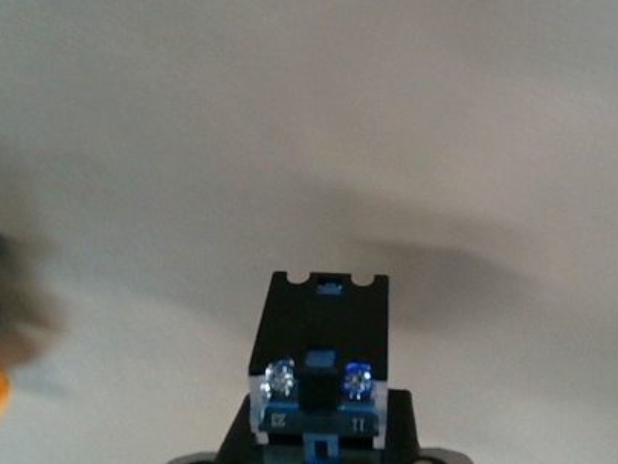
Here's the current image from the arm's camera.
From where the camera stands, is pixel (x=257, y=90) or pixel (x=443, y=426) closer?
Pixel (x=257, y=90), by the look of it.
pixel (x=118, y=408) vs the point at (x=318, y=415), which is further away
The more distant is pixel (x=118, y=408).
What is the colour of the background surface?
The background surface is pale grey.
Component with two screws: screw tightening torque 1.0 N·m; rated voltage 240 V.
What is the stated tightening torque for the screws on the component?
The stated tightening torque is 1.0 N·m.
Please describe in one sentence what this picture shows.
The picture shows a black and blue component with two metal screws at the lower centre of a plain, pale surface, with a blurred dark and orange object at the left edge.
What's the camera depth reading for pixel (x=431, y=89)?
Depth: 5.6 in.
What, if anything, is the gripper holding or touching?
Nothing that can be clearly seen.
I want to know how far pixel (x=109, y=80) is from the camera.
Looks like 6.4 in.
